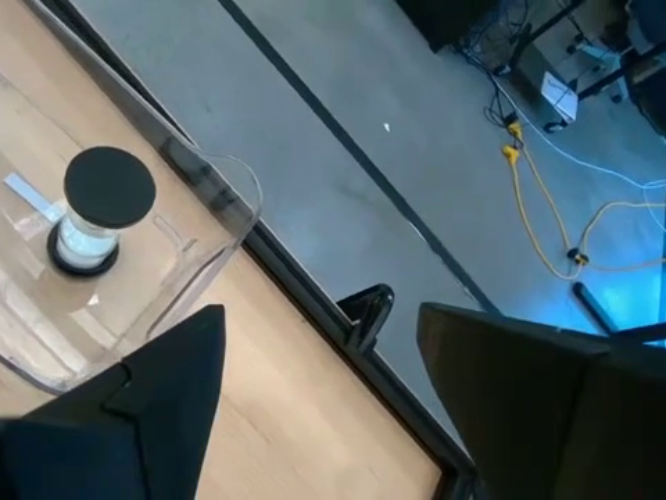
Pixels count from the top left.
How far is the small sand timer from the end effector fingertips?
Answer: 17.7 cm
